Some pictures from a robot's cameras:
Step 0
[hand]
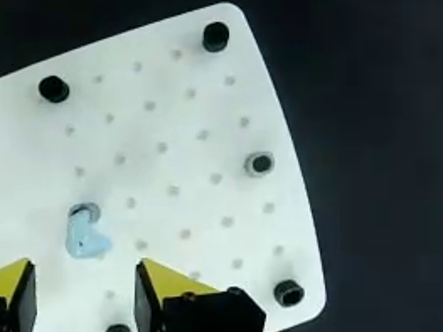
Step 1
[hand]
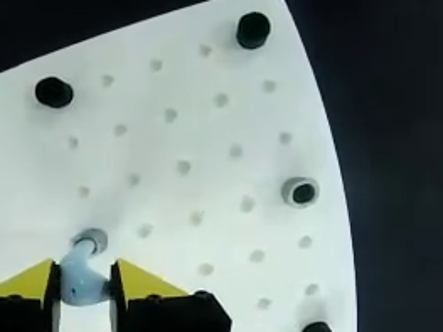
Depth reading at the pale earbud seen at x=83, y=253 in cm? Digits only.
10.6
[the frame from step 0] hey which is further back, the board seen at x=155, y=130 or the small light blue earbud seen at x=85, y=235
board
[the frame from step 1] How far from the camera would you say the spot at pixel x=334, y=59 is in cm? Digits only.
14.3
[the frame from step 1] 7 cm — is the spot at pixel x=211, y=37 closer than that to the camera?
No
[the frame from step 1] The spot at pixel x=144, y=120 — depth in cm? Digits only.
13.4
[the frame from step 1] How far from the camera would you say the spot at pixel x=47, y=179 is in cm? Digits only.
13.2
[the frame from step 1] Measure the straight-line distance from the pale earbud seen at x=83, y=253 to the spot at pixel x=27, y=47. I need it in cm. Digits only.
9.7
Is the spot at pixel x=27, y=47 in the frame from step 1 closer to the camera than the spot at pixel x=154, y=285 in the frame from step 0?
No
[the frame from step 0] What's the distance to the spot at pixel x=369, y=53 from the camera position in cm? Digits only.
18.0
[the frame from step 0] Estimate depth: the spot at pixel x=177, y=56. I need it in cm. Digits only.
16.5
